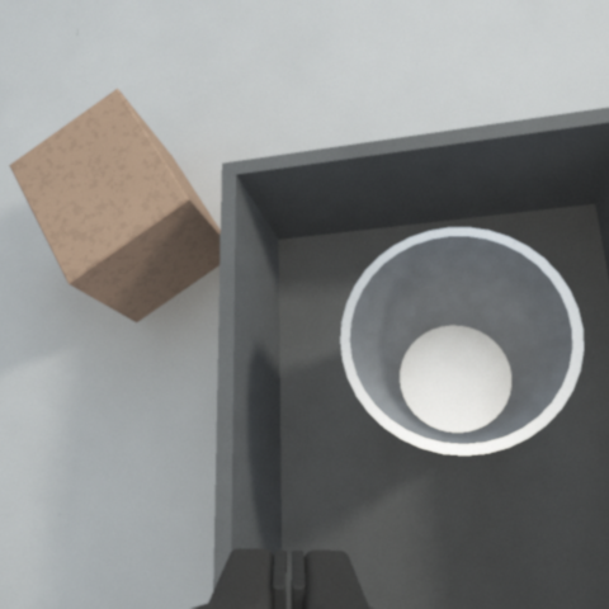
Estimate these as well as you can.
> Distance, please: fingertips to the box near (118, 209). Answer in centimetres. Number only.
18.7
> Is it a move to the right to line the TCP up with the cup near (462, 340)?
yes
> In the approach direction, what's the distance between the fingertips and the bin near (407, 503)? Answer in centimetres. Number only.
13.7
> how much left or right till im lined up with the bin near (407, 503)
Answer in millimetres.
right by 49
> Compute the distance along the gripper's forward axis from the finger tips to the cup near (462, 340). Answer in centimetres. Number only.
15.0
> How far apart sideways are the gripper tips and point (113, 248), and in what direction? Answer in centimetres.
left by 7.4
